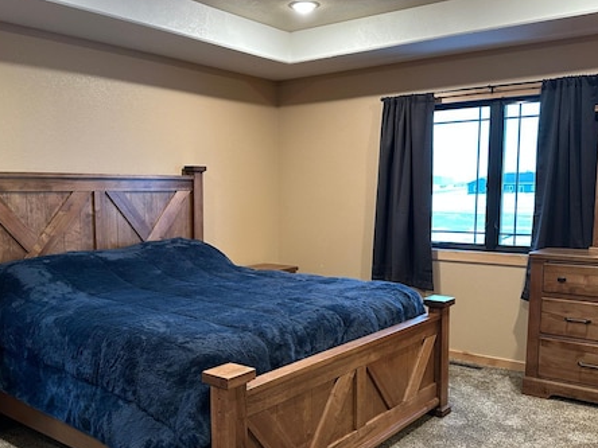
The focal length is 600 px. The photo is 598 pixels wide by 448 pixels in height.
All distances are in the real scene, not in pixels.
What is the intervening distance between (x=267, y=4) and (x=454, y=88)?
161 centimetres

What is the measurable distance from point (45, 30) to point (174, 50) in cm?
94

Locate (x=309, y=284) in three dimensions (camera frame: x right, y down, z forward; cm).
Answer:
(6, 37, 371)

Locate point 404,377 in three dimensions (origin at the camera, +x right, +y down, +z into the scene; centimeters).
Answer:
(58, 84, 330)

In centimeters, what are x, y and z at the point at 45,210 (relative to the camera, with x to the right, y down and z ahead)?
(-164, -9, 382)

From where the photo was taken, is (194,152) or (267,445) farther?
(194,152)

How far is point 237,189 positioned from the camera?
5414mm

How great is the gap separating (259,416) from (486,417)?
188 cm

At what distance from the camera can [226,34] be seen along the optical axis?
4.36 m

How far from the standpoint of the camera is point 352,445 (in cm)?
285

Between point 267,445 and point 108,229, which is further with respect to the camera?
point 108,229

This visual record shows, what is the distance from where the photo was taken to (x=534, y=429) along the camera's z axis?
3.44 meters

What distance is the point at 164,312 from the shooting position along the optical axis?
9.51 feet

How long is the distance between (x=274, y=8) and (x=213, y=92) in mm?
1091

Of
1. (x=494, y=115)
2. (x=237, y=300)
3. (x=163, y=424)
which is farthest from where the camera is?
(x=494, y=115)

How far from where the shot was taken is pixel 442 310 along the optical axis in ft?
11.8

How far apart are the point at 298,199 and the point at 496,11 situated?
7.91ft

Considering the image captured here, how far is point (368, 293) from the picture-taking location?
3408 mm

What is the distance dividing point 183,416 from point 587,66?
364 centimetres

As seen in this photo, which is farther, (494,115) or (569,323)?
(494,115)

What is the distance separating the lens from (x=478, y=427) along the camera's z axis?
3.45 metres

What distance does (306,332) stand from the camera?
2.72 meters

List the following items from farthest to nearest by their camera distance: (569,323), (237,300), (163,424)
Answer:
(569,323) → (237,300) → (163,424)
